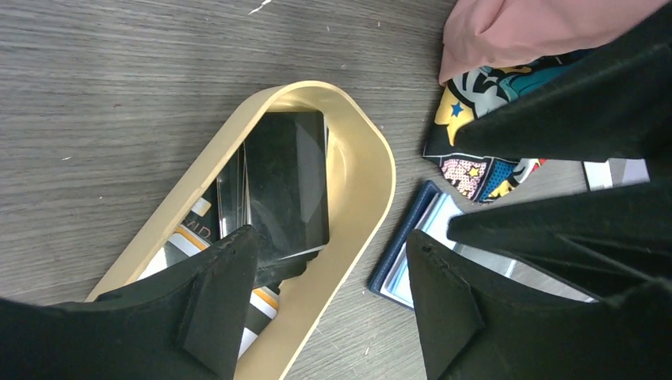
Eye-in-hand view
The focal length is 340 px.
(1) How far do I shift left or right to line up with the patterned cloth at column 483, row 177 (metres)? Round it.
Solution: right: 0.14 m
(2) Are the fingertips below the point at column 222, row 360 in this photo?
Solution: no
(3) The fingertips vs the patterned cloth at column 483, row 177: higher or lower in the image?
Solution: lower
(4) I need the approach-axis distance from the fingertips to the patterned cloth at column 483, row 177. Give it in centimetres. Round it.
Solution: roughly 13 cm
